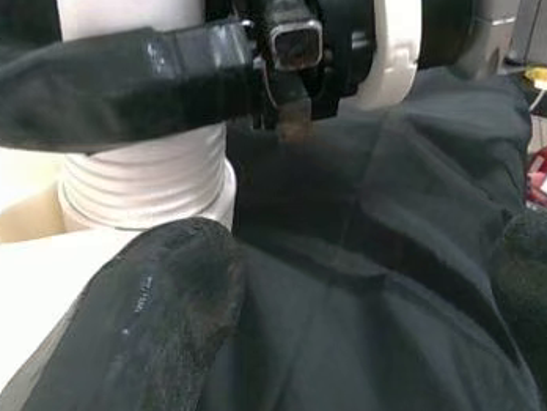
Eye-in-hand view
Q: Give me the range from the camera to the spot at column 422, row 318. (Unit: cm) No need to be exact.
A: Around 23cm.
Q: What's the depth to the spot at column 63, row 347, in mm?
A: About 64mm from the camera.
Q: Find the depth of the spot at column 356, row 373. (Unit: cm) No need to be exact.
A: 21cm from the camera.
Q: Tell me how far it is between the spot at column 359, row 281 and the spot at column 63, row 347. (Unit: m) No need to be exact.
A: Around 0.19m, point to point.
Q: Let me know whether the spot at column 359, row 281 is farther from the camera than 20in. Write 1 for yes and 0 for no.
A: 0
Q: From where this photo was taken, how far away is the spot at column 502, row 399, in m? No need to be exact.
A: Estimated at 0.21m.
